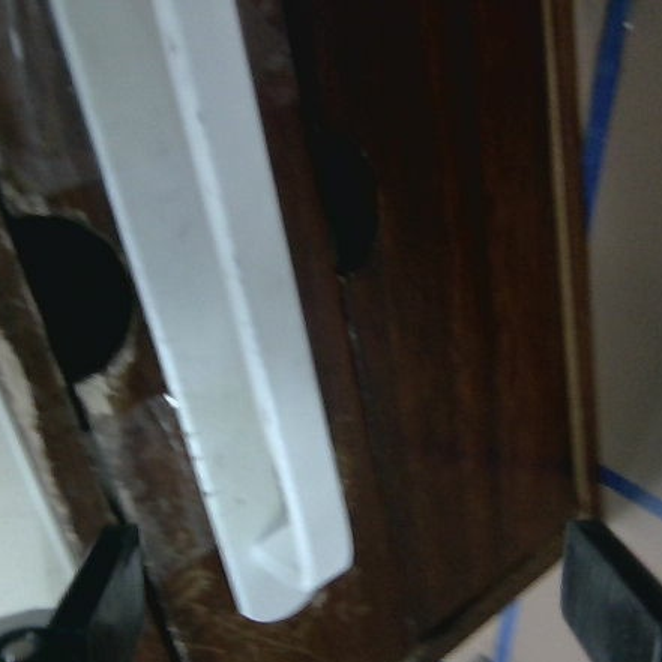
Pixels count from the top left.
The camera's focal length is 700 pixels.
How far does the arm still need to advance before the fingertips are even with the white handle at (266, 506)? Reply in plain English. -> 2.6cm ahead.
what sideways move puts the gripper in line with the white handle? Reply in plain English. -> Maybe 2.1cm left.
